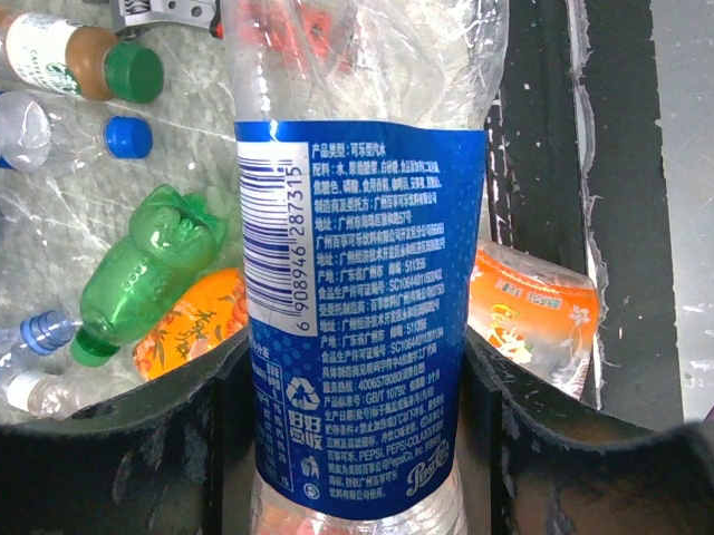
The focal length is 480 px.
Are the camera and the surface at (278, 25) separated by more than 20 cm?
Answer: No
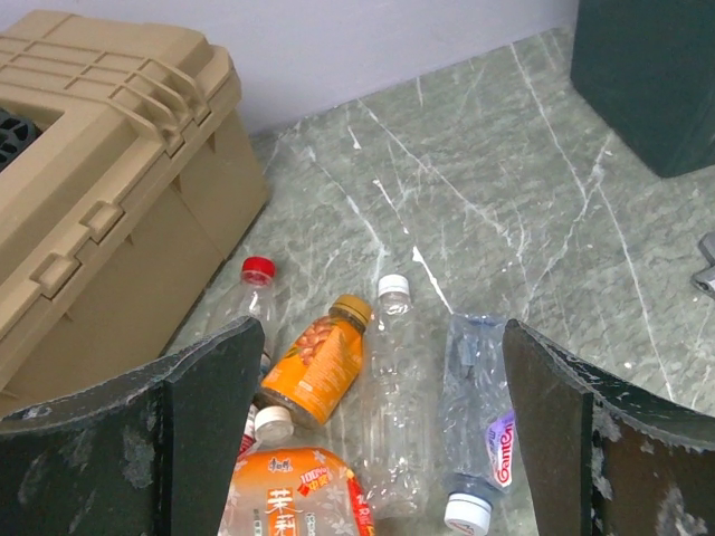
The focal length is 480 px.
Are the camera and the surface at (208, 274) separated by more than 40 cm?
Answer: Yes
